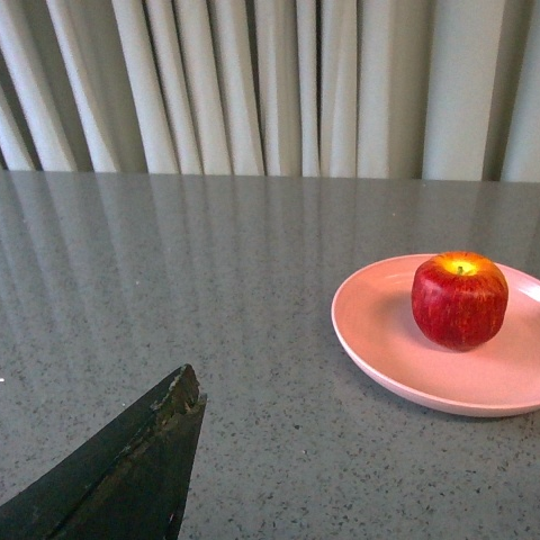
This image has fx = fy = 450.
**Question:** To reach the apple in this image, which way should the plate located at (522, 371) go vertically?
**Answer:** Up

**Question:** Robot gripper fingers open to 2 inches: is the apple too wide to fit between them? Write 1 for yes and 0 for no.
**Answer:** 1

**Question:** Which direction must the plate located at (522, 371) be moved, horizontally, to be centred in the photograph?
**Answer:** Left

**Question:** Give the horizontal direction the apple has to move in to be centred in the image.
**Answer:** Left

